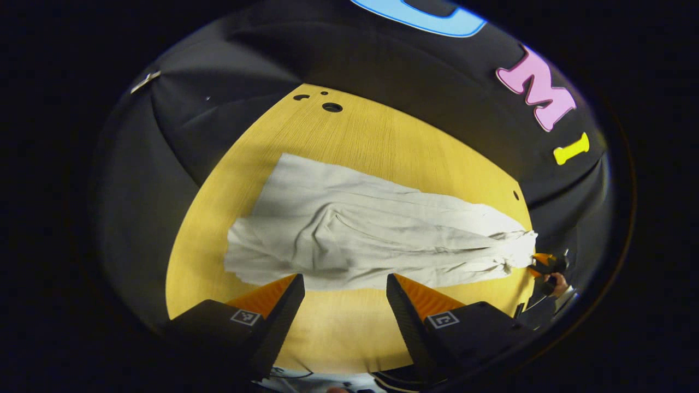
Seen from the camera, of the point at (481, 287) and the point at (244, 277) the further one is the point at (481, 287).
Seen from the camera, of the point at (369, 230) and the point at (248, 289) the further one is the point at (369, 230).
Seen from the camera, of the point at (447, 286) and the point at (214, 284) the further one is the point at (447, 286).
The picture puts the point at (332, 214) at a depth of 24.2 centimetres.
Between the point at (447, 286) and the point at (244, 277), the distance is 31.8 centimetres.
